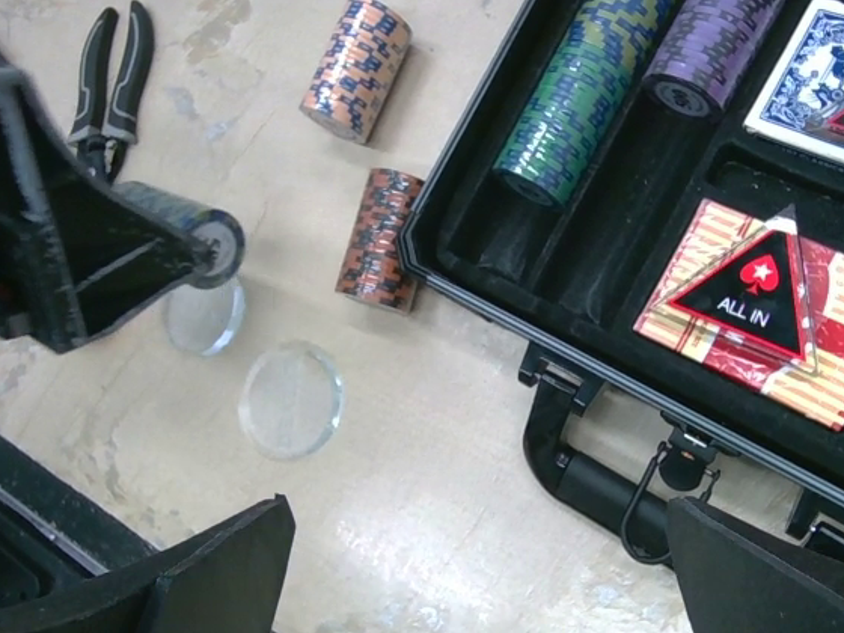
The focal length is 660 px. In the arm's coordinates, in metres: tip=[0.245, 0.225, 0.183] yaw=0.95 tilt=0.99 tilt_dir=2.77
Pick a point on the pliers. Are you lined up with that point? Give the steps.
Pliers: at (103, 131)
Spot straight below the gripper: (602, 492)
Offset right in the image ≈ -0.342 m
Offset up in the image ≈ 0.246 m
Image right, in the arm's axes = (cos(yaw), sin(yaw)) = (cos(0.95), sin(0.95)) = (0.582, 0.813)
Image up, in the arm's axes = (-sin(yaw), cos(yaw)) = (-0.813, 0.582)
Move = offset right * image right + offset up * image up = -0.342 * (0.582, 0.813) + 0.246 * (-0.813, 0.582) = (-0.399, -0.135) m
Target = tip + move = (0.245, 0.225) + (-0.399, -0.135) = (-0.154, 0.090) m
Distance to move = sqrt((-0.399)^2 + (-0.135)^2) = 0.421 m
Lined up (within 0.02 m)? 0.421 >= 0.02, so no
